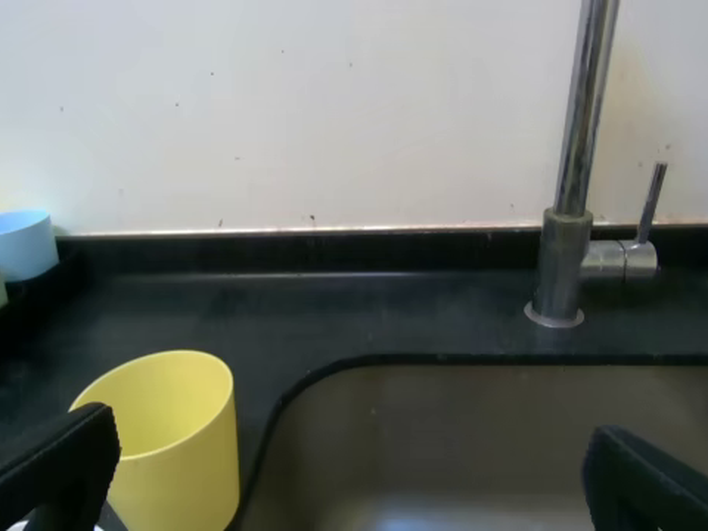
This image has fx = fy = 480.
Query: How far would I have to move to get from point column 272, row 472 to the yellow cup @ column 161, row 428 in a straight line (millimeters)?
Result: Straight line: 74 millimeters.
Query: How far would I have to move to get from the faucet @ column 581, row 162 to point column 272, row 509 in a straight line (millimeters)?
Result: Straight line: 324 millimeters.
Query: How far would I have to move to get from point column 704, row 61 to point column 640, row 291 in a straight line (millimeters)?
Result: Straight line: 209 millimeters.
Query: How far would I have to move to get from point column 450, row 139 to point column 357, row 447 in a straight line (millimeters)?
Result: Straight line: 298 millimeters.
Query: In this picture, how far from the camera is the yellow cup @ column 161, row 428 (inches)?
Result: 10.3 inches or so.
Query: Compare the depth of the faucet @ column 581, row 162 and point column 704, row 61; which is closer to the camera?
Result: the faucet @ column 581, row 162
